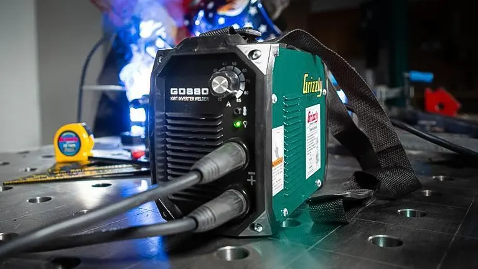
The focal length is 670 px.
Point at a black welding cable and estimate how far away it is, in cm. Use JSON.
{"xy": [175, 226], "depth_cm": 56.7}
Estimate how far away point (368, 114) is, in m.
0.754
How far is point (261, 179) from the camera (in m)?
0.614
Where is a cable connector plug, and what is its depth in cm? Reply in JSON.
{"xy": [220, 210], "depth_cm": 59.6}
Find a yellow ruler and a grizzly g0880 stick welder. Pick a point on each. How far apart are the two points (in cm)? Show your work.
Yellow ruler: pixel (83, 173), depth ≈ 89.3 cm
Grizzly g0880 stick welder: pixel (264, 125), depth ≈ 60.8 cm
Gap in the image plane ≈ 23.8 cm
Depth gap = 89.3 − 60.8 = 28.5 cm
Distance = √(gap in the image plane² + depth gap²) = √(23.8² + 28.5²) = 37.1 cm
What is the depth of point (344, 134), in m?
0.843
